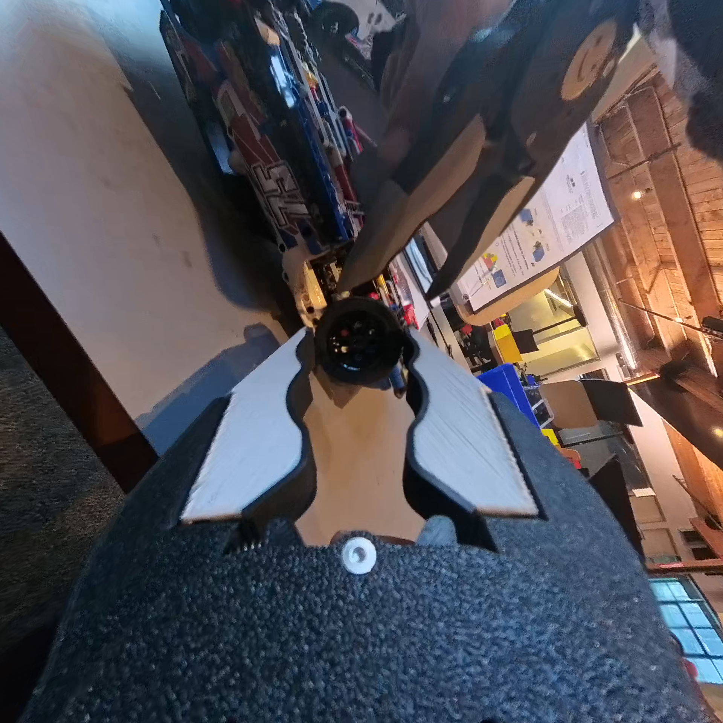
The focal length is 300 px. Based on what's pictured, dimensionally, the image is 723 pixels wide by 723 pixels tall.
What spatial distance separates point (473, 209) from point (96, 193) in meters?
0.19

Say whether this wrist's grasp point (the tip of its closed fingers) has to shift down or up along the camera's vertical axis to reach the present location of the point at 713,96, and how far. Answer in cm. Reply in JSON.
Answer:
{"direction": "up", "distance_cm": 6.9}

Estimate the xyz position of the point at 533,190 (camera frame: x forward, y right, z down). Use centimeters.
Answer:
(19.1, 10.9, -10.8)

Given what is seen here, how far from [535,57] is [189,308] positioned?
0.17 meters

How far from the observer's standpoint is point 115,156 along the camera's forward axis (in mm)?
131

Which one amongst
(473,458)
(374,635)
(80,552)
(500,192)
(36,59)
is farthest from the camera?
(80,552)

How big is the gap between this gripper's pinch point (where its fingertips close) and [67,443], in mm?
755

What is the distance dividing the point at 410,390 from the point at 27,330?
123 millimetres

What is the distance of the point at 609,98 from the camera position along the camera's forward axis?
3.71 meters

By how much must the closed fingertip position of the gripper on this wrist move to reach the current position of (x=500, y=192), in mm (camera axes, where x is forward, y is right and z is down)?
(26, 82, -85)

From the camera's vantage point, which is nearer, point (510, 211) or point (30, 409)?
point (510, 211)

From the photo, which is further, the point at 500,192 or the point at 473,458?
the point at 500,192

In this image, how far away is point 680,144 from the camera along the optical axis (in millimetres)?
3507

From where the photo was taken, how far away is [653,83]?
3.53 m

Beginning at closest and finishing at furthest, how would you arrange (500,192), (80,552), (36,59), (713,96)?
(713,96), (36,59), (500,192), (80,552)

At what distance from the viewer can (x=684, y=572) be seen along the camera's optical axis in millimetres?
4904

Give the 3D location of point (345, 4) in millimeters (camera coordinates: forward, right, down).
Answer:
(441, -23, -519)

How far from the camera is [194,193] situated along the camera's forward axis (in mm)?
164

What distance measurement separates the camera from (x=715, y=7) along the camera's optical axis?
9.0 cm

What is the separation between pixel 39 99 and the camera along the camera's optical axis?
11.3 cm

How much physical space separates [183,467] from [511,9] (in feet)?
0.60

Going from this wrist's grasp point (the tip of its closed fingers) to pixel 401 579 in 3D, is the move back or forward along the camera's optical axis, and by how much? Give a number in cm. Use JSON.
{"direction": "back", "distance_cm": 10.4}

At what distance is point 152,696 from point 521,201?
0.810ft

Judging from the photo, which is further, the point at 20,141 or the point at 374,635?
the point at 20,141

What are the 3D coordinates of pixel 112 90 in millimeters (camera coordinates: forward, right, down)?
(143, -117, -127)

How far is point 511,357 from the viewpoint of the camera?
78.02 inches

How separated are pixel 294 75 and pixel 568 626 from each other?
227mm
